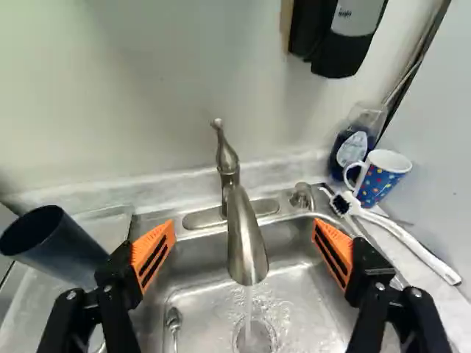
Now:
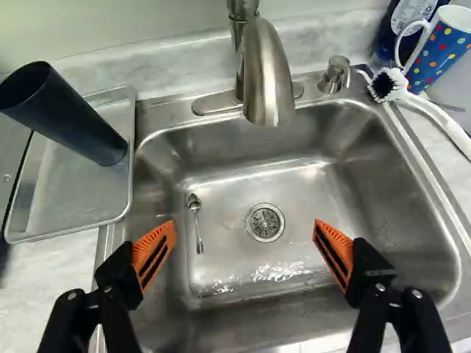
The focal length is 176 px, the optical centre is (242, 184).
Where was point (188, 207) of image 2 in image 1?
[167, 327]
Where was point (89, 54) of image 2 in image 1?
[98, 180]
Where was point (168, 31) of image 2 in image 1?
[169, 166]
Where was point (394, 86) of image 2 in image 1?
[350, 206]
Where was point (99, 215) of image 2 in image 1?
hidden
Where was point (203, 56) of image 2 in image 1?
[196, 182]
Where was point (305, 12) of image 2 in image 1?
[273, 153]
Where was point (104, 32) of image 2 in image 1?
[116, 167]
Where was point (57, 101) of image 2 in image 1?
[61, 244]
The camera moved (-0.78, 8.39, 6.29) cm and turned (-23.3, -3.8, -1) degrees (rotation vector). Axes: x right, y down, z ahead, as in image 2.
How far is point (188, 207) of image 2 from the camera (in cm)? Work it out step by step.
Same point in image 1: (167, 327)
Lens distortion: small
Without the rotation = (167, 327) rotated by (23.3, 3.8, 1) degrees = (192, 231)
Parallax in y = 231 - 207 = 24 px
Pixels from centre = 231 - 184 = 47 px
Depth = (focal length * move down - pixels from centre * move ahead) / parallax = (176 * 8.39 - 47 * 6.29) / 24 = (1476.64 - 295.63) / 24 = 1181.01 / 24 = 49.2 cm
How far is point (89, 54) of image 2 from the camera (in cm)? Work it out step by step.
Same point in image 1: (98, 180)
Lens distortion: too large to triangulate
Depth by eye ~ 36.2 cm
